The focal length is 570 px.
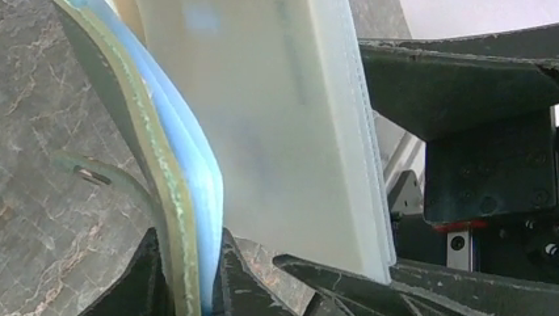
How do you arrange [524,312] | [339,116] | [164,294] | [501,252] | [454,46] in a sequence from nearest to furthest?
[164,294], [339,116], [524,312], [454,46], [501,252]

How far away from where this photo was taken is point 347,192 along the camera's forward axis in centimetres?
14.8

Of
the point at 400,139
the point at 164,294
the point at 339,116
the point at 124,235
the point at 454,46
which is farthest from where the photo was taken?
the point at 400,139

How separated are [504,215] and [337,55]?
0.115 meters

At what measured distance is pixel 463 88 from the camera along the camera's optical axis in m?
0.207

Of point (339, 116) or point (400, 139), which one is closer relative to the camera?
point (339, 116)

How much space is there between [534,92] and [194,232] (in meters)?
0.156

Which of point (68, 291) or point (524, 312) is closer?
point (524, 312)

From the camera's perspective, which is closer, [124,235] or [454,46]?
[454,46]

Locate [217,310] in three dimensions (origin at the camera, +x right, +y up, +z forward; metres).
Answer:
(-0.010, -0.025, 0.091)

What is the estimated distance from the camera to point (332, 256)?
6.41 inches

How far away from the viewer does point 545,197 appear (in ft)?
0.680

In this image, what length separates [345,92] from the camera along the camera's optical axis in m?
0.135

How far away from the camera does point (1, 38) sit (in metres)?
0.220

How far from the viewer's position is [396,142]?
58.8 centimetres

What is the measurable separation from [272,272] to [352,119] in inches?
9.30

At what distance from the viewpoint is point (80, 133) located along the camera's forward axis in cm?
24.8

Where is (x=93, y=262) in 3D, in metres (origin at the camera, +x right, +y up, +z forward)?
(-0.082, -0.047, 0.241)

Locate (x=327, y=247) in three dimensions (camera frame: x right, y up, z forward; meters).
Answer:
(0.013, -0.025, 0.161)

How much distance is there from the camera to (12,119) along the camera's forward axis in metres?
0.218

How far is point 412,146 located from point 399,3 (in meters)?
0.181

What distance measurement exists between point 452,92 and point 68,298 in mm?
170
